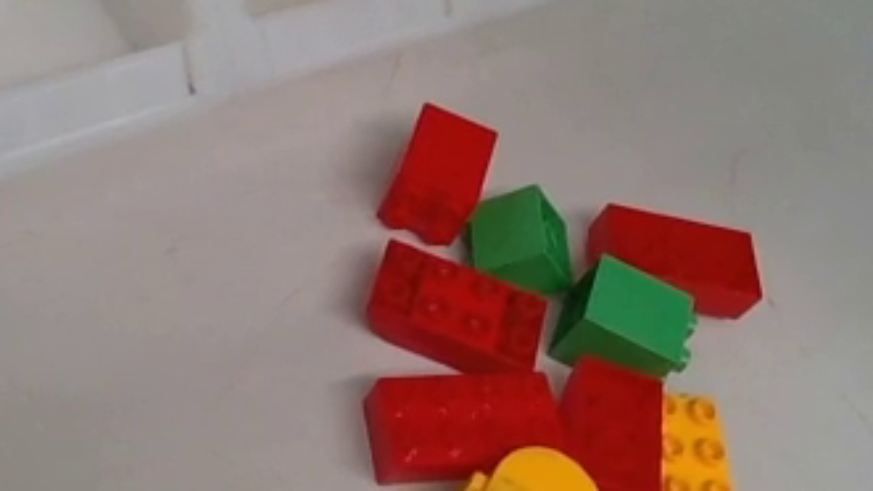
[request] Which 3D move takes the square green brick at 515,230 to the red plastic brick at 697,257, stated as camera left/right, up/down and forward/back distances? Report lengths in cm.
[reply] Right 7.6 cm, then down 1.0 cm, then forward 1.8 cm
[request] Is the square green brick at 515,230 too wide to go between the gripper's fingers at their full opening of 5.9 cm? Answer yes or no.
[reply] No
